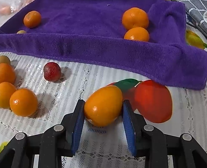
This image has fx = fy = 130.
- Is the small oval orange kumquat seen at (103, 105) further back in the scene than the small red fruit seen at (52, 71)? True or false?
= false
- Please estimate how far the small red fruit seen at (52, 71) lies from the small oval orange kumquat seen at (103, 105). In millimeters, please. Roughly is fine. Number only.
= 77
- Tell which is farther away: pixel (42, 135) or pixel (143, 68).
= pixel (143, 68)
